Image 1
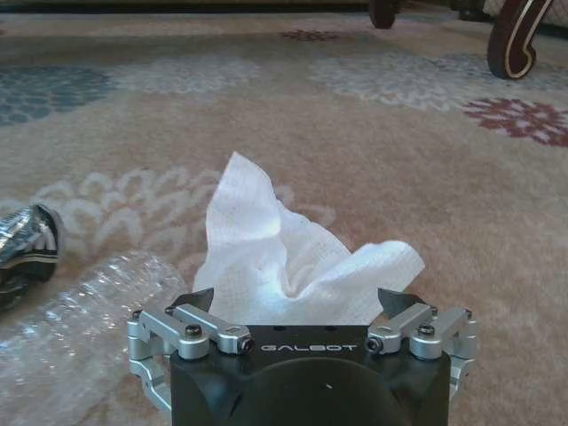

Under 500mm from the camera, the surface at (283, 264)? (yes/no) Yes.
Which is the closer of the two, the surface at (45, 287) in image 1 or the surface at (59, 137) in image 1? The surface at (45, 287) in image 1.
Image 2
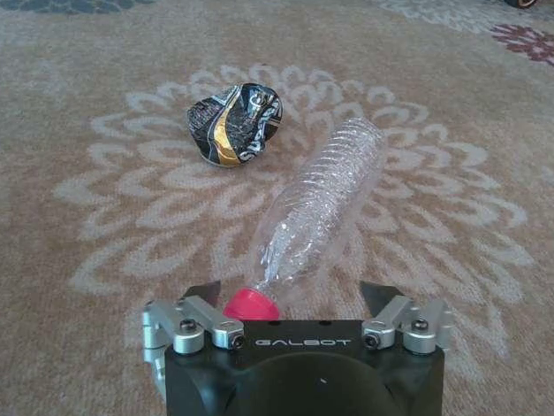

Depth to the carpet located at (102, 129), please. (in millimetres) 353mm.
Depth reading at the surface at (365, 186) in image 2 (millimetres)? 277mm.
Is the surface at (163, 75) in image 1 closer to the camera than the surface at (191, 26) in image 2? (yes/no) No.
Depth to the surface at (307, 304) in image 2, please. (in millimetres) 252mm.
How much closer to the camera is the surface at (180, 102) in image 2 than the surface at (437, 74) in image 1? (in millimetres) 370mm.
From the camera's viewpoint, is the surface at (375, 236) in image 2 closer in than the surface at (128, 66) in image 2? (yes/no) Yes.
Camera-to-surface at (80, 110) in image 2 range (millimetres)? 370mm.
